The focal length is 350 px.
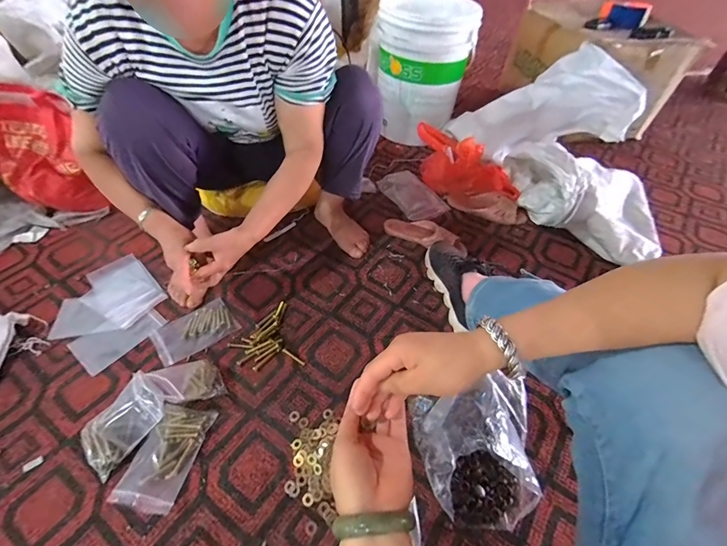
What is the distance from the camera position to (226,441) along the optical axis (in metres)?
0.56

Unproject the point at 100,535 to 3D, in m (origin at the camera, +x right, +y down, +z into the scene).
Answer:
(-0.368, 0.368, 0.485)

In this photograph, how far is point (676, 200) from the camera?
1037mm

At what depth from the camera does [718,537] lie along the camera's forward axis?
0.917 ft

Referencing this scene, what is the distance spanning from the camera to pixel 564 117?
1.00 meters

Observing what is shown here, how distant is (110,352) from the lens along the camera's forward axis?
2.158 feet

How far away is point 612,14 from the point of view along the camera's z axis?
44.98 inches

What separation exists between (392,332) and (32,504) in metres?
0.62

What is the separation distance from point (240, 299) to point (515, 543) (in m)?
0.64

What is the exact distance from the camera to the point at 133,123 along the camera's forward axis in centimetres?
52.0

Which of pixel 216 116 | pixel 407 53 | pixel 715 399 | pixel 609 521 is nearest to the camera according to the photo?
pixel 715 399

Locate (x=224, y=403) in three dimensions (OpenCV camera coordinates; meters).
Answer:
(-0.243, 0.227, 0.603)

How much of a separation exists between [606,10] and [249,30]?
1.27 meters

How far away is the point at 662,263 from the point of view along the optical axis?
0.32 m

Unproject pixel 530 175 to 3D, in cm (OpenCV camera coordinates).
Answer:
(46.5, -27.1, 96.9)

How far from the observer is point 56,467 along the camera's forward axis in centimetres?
53.3

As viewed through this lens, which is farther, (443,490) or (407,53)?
(407,53)

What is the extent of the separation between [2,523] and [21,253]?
0.59 metres

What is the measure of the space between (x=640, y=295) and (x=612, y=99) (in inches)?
37.76

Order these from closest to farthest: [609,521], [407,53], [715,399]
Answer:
[715,399] < [609,521] < [407,53]

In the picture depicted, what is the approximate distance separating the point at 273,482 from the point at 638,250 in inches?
35.89

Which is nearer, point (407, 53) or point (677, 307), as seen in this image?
point (677, 307)

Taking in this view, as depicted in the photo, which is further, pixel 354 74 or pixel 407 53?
pixel 407 53
